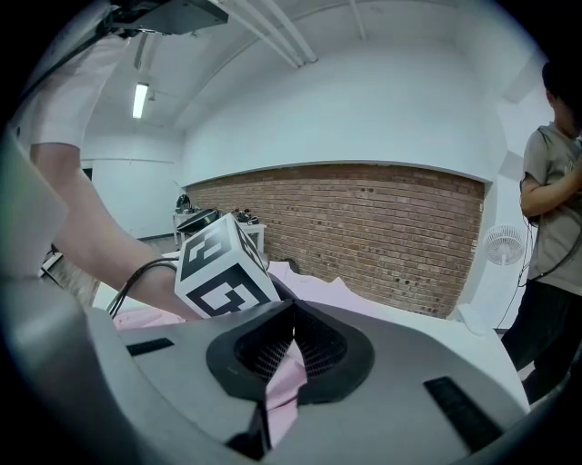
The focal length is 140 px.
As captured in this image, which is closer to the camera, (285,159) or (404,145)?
(404,145)

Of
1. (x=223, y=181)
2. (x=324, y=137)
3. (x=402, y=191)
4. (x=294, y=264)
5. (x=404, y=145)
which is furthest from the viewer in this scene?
(x=223, y=181)

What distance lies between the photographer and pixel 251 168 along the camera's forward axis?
5.200 ft

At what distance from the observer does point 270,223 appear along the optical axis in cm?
170.1

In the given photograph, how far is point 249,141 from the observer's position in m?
1.535

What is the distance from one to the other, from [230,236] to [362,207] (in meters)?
1.250

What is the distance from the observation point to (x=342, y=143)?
1013 mm

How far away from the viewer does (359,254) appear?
1206mm

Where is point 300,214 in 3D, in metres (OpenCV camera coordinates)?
(0.072, -0.226, 1.465)

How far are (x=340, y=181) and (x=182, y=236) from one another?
9.058ft

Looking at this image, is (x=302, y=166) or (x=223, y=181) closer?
(x=302, y=166)

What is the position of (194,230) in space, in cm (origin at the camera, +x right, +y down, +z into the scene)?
(-94.7, -5.3, 114.1)

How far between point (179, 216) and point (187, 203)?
14.94 inches

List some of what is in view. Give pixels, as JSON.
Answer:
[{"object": "fabric", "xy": [284, 386]}]

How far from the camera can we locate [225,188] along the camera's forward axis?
2110mm

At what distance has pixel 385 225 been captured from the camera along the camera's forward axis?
105.5cm

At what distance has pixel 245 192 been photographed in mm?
1874

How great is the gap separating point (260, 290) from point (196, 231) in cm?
139.4
